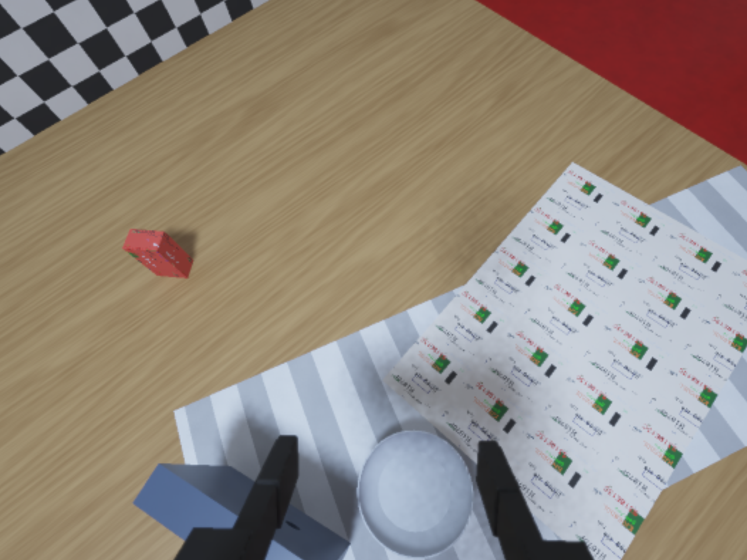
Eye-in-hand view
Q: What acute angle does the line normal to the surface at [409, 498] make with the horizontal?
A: 90 deg
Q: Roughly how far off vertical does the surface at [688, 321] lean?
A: 90 deg
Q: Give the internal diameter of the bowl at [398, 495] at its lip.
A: 81mm
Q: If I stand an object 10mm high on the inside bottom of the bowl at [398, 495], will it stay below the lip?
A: Yes
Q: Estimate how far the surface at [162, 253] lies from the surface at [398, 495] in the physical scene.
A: 279mm
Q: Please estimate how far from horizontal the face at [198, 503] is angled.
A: 0 deg
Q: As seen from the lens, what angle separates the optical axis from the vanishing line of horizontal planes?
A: 65 deg
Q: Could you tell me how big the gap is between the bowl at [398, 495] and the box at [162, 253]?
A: 240mm
